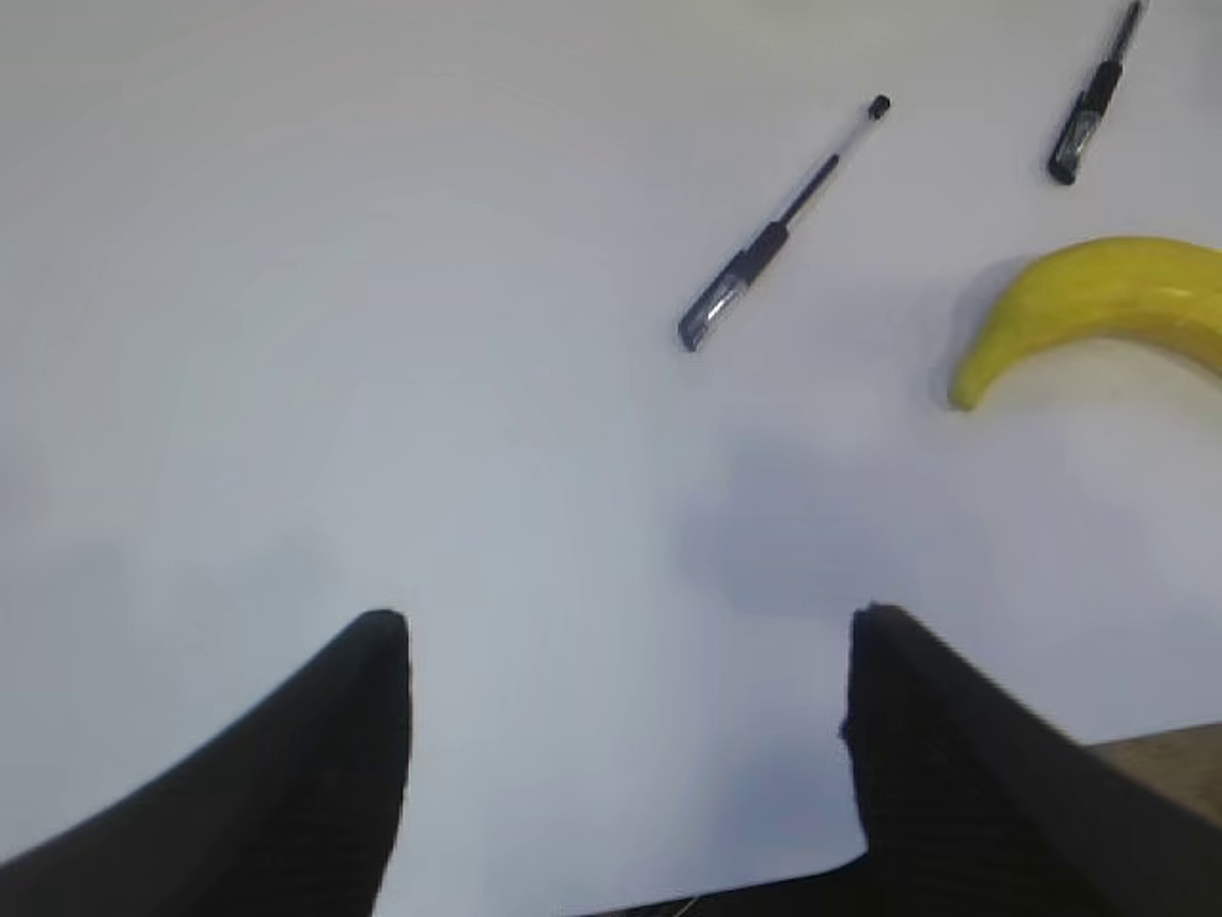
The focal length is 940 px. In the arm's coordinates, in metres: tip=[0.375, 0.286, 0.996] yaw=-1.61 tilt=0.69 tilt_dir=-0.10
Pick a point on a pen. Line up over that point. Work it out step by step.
Pen: at (785, 222)
Spot straight below the gripper: (583, 715)
Error right in the image ~ 0.081 m
Error up in the image ~ 0.201 m
Image right, in the arm's axes = (cos(yaw), sin(yaw)) = (cos(-1.61), sin(-1.61)) = (-0.039, -0.999)
Image up, in the arm's axes = (-sin(yaw), cos(yaw)) = (0.999, -0.039)
Move = error right * image right + error up * image up = 0.081 * (-0.039, -0.999) + 0.201 * (0.999, -0.039) = (0.198, -0.089) m
New position = tip + move = (0.375, 0.286) + (0.198, -0.089) = (0.573, 0.197) m
Length of the move = sqrt(0.198**2 + (-0.089)**2) = 0.217 m
Already lined up (within 0.02 m)? 0.217 >= 0.02, so no
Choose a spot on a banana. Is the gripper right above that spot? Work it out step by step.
Banana: at (1096, 314)
Spot straight below the gripper: (583, 715)
Error right in the image ~ 0.192 m
Error up in the image ~ 0.150 m
Image right, in the arm's axes = (cos(yaw), sin(yaw)) = (cos(-1.61), sin(-1.61)) = (-0.039, -0.999)
Image up, in the arm's axes = (-sin(yaw), cos(yaw)) = (0.999, -0.039)
Move = error right * image right + error up * image up = 0.192 * (-0.039, -0.999) + 0.150 * (0.999, -0.039) = (0.142, -0.198) m
New position = tip + move = (0.375, 0.286) + (0.142, -0.198) = (0.517, 0.088) m
Length of the move = sqrt(0.142**2 + (-0.198)**2) = 0.244 m
Lined up (within 0.02 m)? 0.244 >= 0.02, so no
